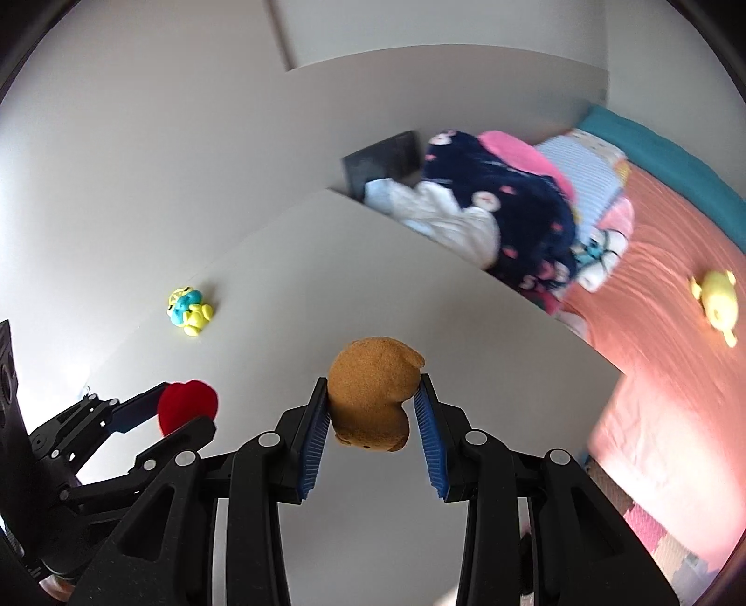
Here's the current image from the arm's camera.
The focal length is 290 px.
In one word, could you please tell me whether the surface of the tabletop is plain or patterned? Plain
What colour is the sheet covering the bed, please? Salmon pink
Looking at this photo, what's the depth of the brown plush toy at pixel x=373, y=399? 10.0 centimeters
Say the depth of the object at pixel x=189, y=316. 30.7 centimeters
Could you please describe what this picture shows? A black robotic gripper holds a small brown plush toy above a pale table, with another gripper holding a red object on the left and a bed with a pile of fabric in the background.
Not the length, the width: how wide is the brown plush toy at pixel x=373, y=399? 3.1 centimeters
